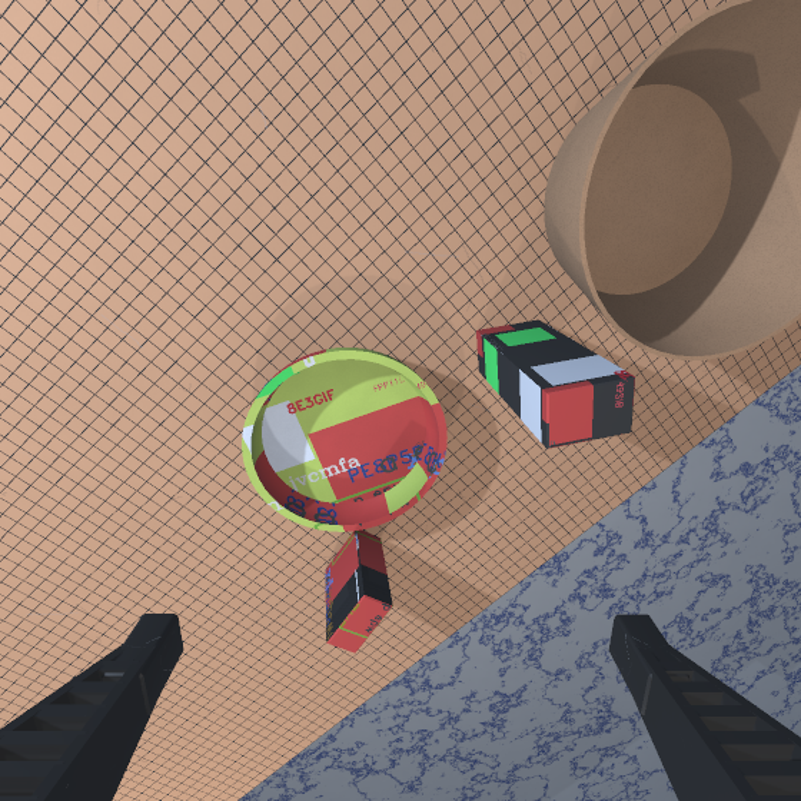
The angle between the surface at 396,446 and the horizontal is 0°.
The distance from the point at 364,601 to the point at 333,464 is 81 millimeters.
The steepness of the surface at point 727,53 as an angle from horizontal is 77°.
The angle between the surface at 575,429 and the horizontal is 0°.
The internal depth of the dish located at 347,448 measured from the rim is 17 millimeters.
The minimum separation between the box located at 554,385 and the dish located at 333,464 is 30 millimeters.
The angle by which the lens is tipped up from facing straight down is 25°.
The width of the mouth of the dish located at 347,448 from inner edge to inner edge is 107 millimeters.
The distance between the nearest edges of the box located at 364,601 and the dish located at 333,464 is 13 millimeters.
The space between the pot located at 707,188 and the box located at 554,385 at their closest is 13 millimeters.
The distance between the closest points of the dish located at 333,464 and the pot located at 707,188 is 92 millimeters.
